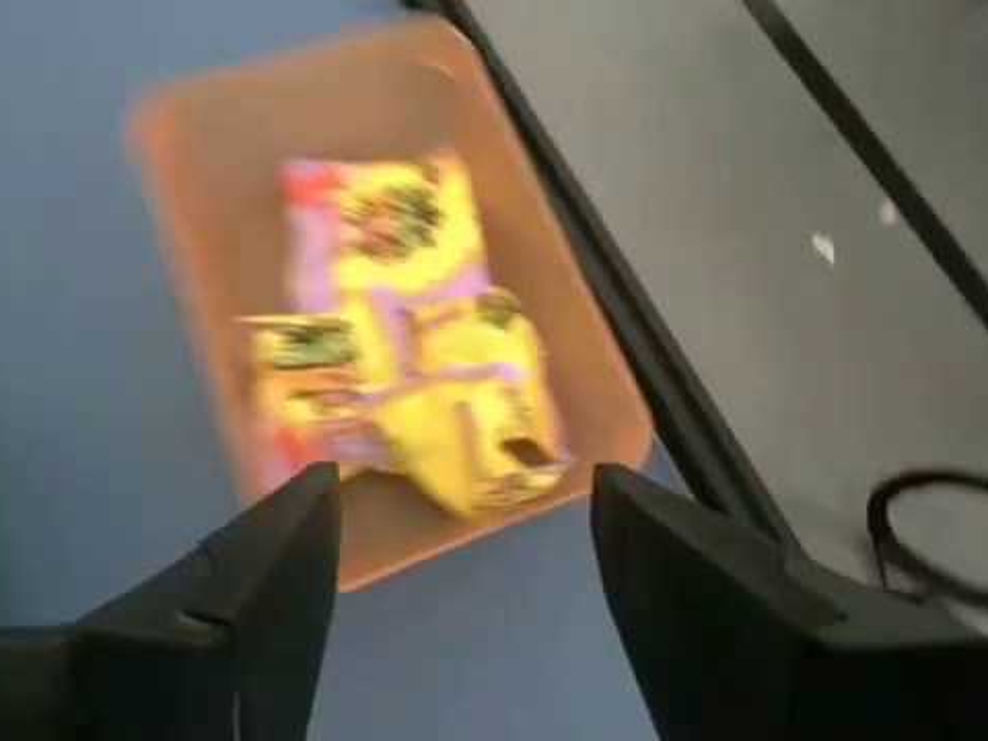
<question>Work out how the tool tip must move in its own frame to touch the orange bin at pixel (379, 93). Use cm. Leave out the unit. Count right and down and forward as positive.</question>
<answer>-2.3, -6.7, 19.0</answer>
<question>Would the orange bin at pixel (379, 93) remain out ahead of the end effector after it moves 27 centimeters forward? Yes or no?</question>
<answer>no</answer>
